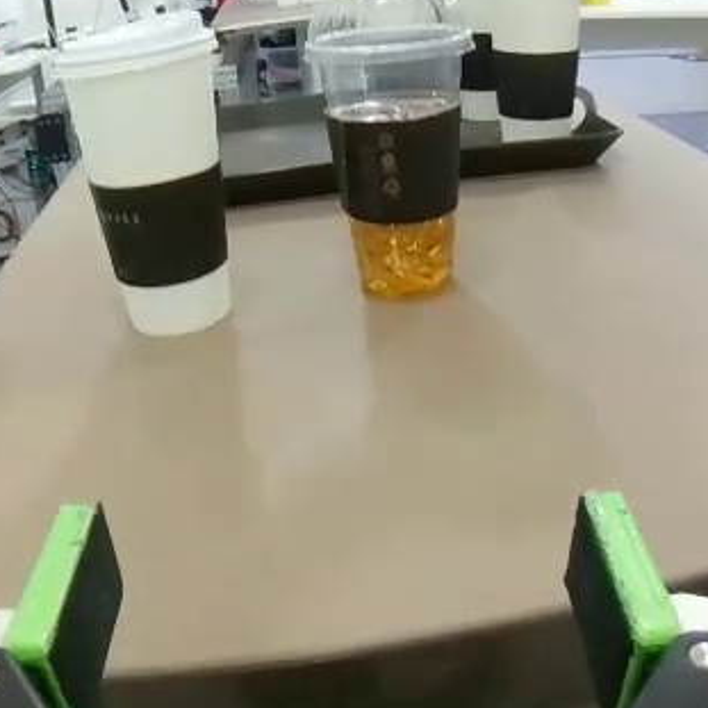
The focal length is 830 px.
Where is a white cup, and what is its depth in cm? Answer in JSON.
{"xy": [135, 78], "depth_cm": 38.8}
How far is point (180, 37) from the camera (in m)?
0.402
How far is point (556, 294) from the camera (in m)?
0.459
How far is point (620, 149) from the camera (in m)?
0.722
